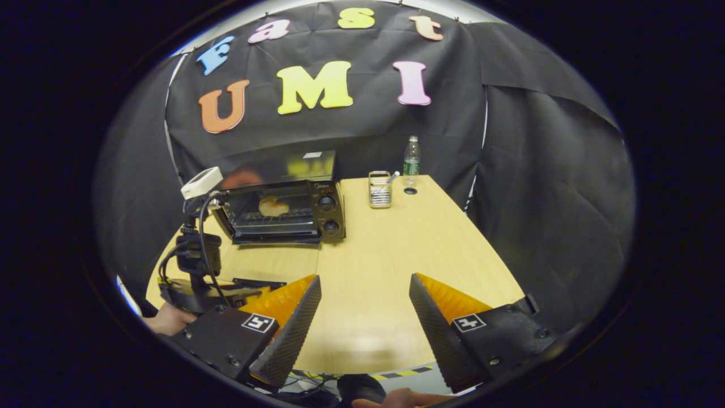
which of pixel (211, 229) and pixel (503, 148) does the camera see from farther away The farther one is pixel (503, 148).
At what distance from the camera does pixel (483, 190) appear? About 0.908m from the camera.
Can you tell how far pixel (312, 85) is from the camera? Roughly 0.620m.
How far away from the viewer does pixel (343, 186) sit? It's roughly 0.744m from the lens.
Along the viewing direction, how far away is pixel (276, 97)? About 0.619m from the camera.
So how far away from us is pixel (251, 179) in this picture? Depth: 0.387m.
